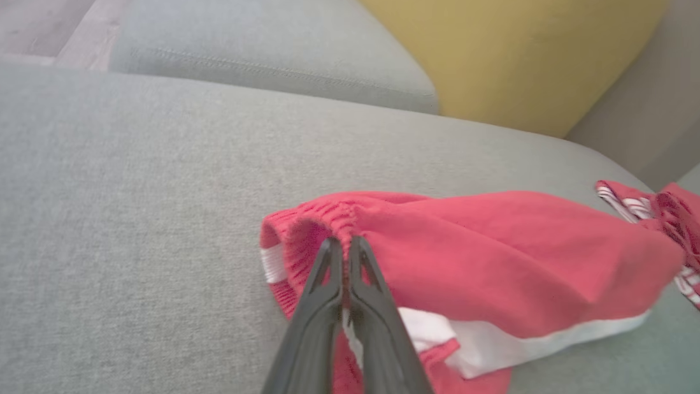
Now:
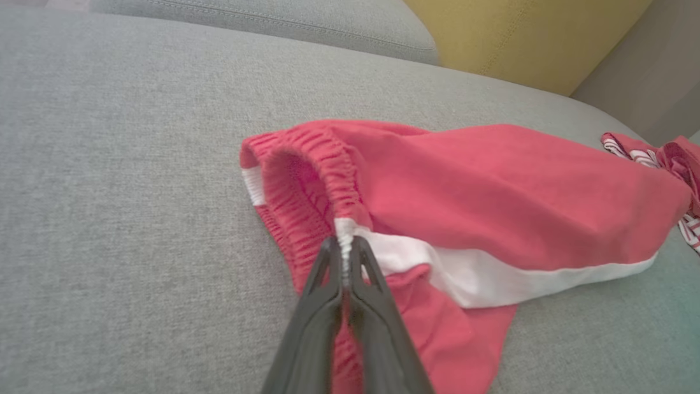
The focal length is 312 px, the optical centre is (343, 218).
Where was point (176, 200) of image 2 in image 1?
[194, 273]
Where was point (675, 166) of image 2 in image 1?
[667, 216]
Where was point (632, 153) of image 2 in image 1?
[625, 201]
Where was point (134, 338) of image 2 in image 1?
out of view
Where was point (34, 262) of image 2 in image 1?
[67, 339]
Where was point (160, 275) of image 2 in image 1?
[180, 350]
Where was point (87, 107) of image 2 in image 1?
[114, 180]
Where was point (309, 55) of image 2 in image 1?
[316, 114]
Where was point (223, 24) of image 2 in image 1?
[235, 76]
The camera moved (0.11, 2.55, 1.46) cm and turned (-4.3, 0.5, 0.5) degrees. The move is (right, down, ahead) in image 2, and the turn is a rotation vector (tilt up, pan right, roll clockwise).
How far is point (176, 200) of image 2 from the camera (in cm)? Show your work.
Same point in image 1: (194, 273)
Lens distortion: small
With the camera's turn undone = (194, 273) rotated by (4.3, -0.5, -0.5) degrees = (193, 251)
Parallax in y = 251 - 200 = 51 px
Pixels from centre = 251 - 218 = 33 px
Depth = (focal length · move down - pixels from centre · move ahead) / parallax = (312 · 2.55 - 33 · 1.46) / 51 = (795.6 - 48.18) / 51 = 747.42 / 51 = 14.7 cm
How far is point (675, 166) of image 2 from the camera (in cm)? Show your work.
Same point in image 1: (667, 216)
Lens distortion: too large to triangulate
Depth ≈ 31.2 cm
